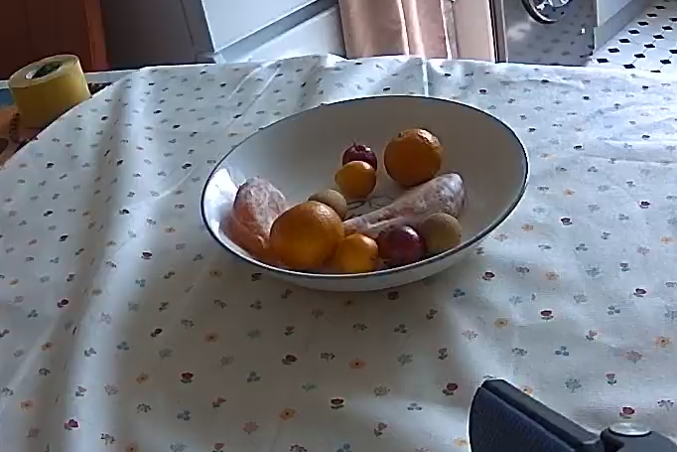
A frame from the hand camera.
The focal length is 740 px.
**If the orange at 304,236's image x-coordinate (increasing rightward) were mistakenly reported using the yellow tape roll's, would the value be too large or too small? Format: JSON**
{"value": "too small"}

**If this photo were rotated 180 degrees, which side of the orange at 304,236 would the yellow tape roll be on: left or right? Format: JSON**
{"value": "right"}

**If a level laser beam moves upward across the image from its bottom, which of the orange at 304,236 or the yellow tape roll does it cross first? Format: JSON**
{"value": "the orange"}

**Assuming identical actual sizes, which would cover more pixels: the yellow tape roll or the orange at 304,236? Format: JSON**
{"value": "the orange"}

